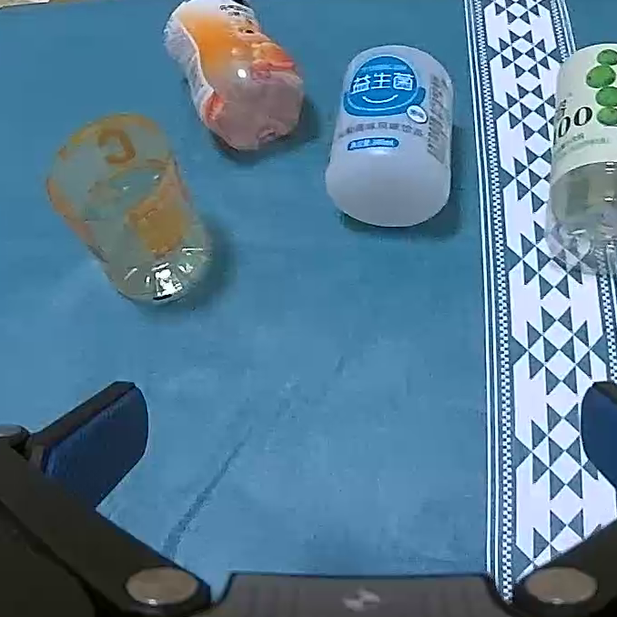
The longest side of the white-blue bottle located at <386, 176> is approximately 0.092 m.
The white-blue bottle located at <386, 176> measures 0.056 m across.
From where the picture was taken, the white-blue bottle located at <386, 176> is about 0.312 m away.
